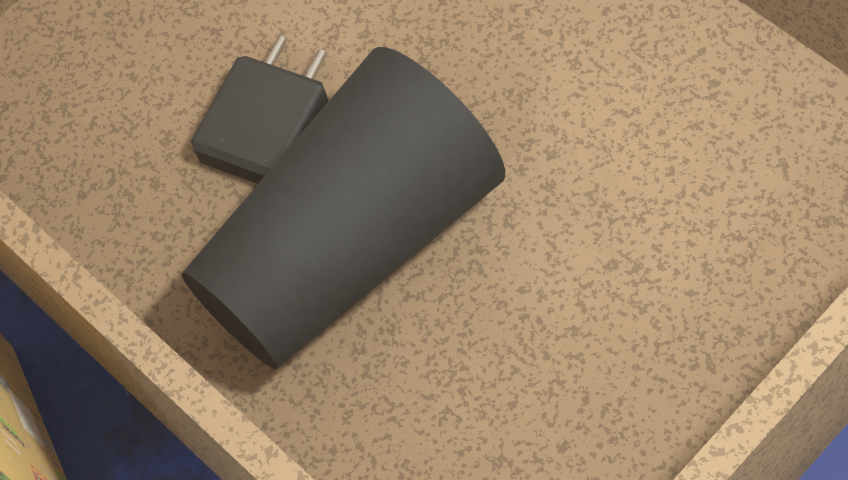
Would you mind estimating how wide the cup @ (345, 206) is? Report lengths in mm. 60 millimetres
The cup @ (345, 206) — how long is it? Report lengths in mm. It's about 123 millimetres long.
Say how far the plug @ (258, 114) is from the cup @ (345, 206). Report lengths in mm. I get 93 millimetres.
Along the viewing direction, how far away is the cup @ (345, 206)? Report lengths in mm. Roughly 621 millimetres.
